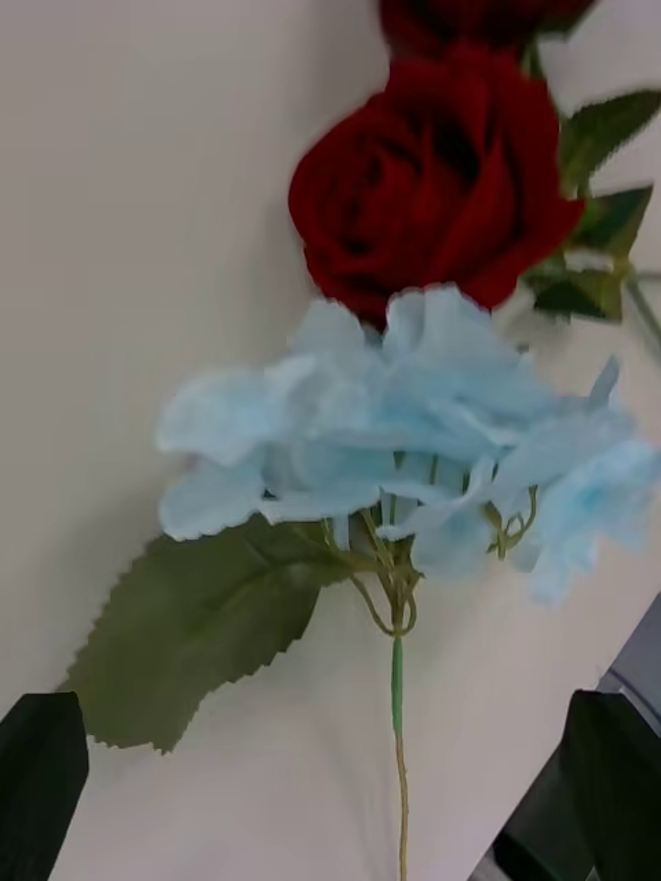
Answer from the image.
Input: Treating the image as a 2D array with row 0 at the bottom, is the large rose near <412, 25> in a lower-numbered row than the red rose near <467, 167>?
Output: No.
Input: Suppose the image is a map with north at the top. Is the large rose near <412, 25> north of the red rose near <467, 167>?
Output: Yes.
